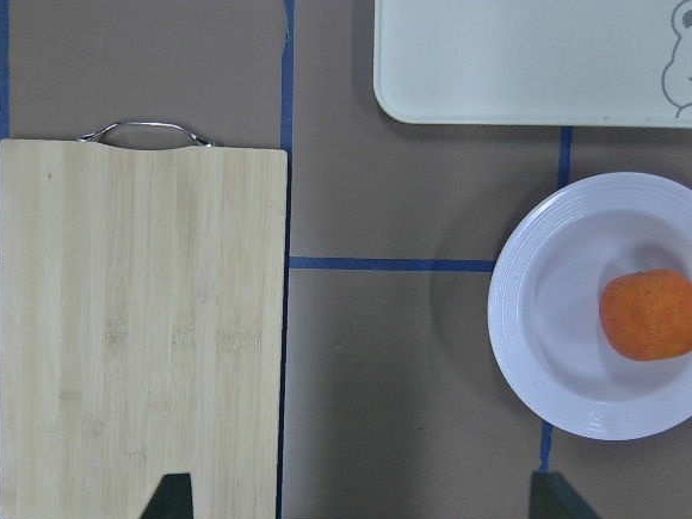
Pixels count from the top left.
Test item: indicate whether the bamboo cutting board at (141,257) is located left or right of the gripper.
Left.

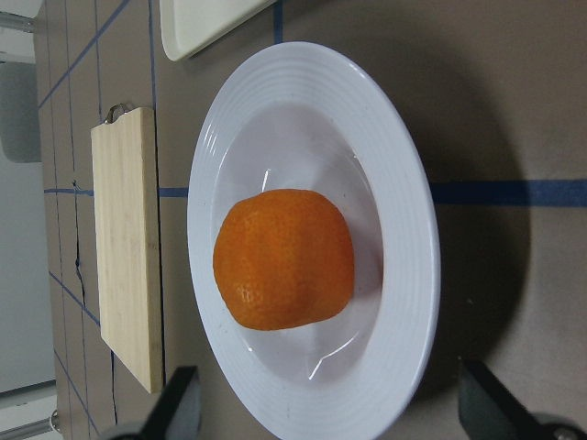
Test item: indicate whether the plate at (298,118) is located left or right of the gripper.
Left.

